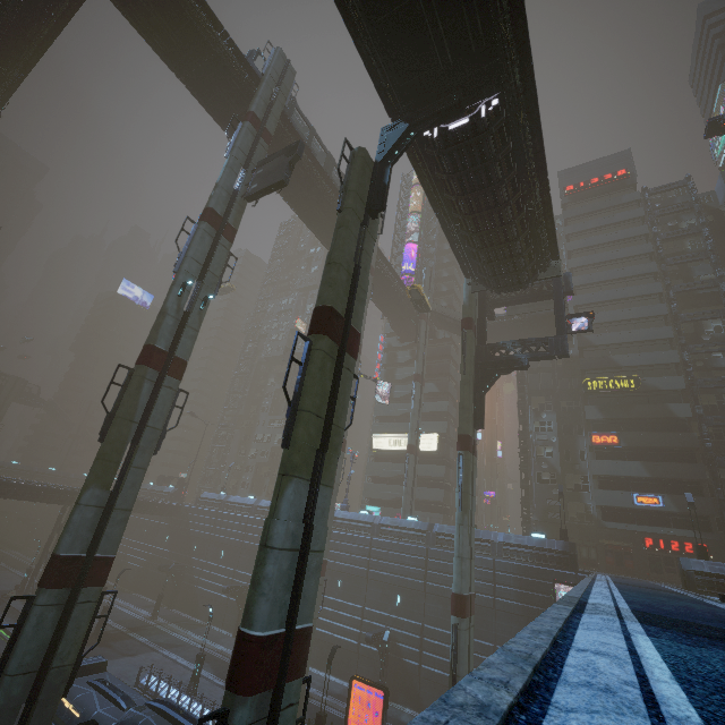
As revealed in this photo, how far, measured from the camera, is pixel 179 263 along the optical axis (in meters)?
19.2

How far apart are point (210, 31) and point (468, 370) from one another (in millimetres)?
29085

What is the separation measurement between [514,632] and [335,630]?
651 inches

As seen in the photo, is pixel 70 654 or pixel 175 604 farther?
pixel 175 604

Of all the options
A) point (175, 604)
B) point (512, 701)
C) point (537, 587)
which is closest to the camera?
point (512, 701)

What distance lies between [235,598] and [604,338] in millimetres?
53042

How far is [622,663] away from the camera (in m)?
2.95

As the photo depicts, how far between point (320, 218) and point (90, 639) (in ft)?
149

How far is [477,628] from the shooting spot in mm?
29547

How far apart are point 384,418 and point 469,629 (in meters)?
37.5

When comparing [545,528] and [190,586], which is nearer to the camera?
[545,528]

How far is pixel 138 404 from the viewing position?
650 inches

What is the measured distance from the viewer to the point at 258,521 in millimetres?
44906

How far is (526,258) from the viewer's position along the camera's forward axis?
827 inches

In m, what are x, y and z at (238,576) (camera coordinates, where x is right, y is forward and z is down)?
(-14.72, 43.03, 25.35)

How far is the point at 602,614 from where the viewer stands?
5.62 m

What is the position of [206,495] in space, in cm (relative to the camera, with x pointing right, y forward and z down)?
(-2256, 5250, 1928)

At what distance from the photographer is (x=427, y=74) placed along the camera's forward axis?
1423 cm

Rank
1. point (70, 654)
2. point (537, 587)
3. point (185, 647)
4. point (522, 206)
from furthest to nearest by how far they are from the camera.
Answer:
point (185, 647), point (537, 587), point (522, 206), point (70, 654)

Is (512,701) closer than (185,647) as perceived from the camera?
Yes

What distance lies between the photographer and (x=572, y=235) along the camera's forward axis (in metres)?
51.1

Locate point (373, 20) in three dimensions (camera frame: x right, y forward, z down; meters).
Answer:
(0.39, 12.97, -12.22)

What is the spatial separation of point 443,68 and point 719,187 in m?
56.8
